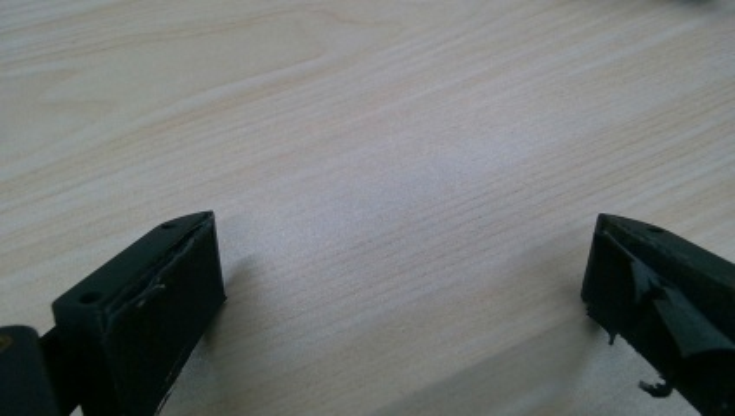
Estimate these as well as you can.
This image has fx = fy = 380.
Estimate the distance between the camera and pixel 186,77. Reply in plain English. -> Along the camera's viewing axis, pixel 186,77 is 134 millimetres out.
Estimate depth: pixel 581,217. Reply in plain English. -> The distance between the lens and pixel 581,217 is 108 millimetres.
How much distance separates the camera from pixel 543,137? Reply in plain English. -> The distance between the camera and pixel 543,137 comes out to 118 millimetres.
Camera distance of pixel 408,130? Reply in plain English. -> Along the camera's viewing axis, pixel 408,130 is 123 millimetres out.
